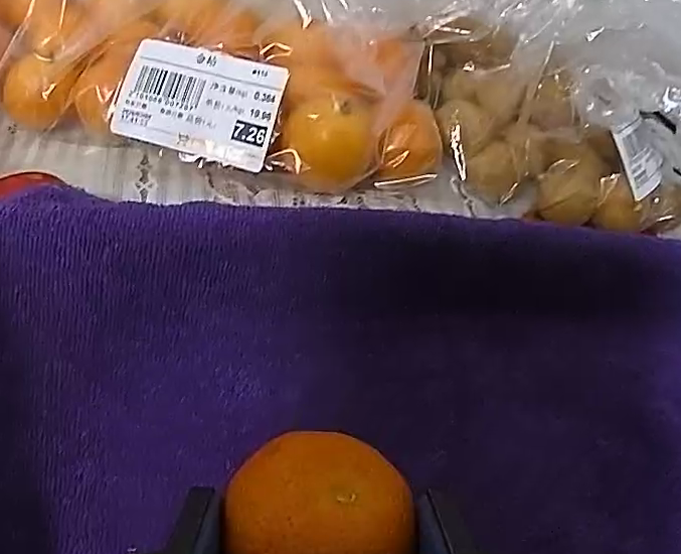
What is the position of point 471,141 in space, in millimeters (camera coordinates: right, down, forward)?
(50, -53, 233)

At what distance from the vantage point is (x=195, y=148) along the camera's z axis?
205mm

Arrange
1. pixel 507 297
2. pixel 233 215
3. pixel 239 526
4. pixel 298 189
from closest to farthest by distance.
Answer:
pixel 239 526 < pixel 233 215 < pixel 507 297 < pixel 298 189

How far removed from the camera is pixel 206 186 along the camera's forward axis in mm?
212

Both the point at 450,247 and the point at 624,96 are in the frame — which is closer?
the point at 450,247

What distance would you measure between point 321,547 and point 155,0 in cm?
19.4

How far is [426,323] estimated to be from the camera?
0.185 meters

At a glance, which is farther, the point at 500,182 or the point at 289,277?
the point at 500,182

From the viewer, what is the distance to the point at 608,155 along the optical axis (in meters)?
0.225

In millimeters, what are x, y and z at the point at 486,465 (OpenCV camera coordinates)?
(42, 53, 169)

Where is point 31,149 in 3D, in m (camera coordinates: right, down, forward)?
(-0.116, -0.051, 0.212)

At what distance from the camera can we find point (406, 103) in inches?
8.81

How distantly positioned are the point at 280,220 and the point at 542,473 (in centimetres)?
10.6

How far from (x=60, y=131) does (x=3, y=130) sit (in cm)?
2.5

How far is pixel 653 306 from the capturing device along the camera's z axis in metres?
0.202

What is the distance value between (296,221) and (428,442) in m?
0.071

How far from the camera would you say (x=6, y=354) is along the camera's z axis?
13.7 centimetres

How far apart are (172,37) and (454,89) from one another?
0.110m

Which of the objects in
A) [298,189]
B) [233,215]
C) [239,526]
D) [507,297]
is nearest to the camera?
[239,526]

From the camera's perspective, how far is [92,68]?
0.203 m

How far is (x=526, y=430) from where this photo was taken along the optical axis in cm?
17.8

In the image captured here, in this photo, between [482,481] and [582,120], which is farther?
[582,120]

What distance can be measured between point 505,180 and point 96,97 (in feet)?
0.504
